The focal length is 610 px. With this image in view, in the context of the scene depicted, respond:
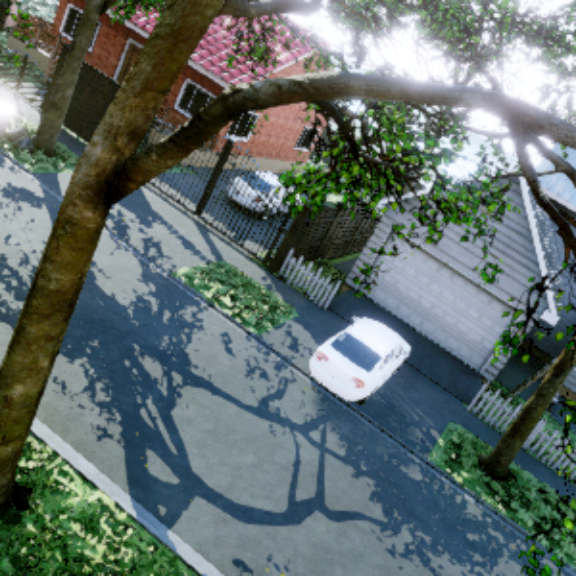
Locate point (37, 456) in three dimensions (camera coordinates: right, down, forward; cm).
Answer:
(-370, 254, 947)

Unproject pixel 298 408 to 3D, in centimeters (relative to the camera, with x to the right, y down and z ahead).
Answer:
(29, 280, 1408)

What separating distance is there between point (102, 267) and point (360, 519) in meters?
8.74

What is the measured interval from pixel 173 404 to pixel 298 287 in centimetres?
870

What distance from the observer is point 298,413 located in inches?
546

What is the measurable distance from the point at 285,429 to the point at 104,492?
4550 millimetres

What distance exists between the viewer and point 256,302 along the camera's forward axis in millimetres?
17963

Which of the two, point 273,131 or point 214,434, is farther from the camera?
point 273,131

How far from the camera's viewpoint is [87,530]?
8.68 metres

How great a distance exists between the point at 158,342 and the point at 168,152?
26.9ft

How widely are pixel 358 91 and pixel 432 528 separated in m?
9.92

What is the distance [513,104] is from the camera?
5.01 metres

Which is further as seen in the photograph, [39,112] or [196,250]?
[39,112]

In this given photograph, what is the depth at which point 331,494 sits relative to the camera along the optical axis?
38.7ft

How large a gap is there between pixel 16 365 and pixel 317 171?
461 cm

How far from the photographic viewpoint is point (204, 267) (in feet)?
59.6

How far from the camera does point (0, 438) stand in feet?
25.0

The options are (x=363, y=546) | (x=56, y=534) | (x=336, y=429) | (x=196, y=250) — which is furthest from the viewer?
(x=196, y=250)

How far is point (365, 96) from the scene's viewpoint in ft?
17.9

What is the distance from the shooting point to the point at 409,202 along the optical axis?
1995cm

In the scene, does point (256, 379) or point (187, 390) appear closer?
point (187, 390)

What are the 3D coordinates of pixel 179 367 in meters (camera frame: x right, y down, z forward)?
(-2.26, 1.74, 13.32)

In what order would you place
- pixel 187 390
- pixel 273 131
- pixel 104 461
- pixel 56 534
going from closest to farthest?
pixel 56 534 < pixel 104 461 < pixel 187 390 < pixel 273 131
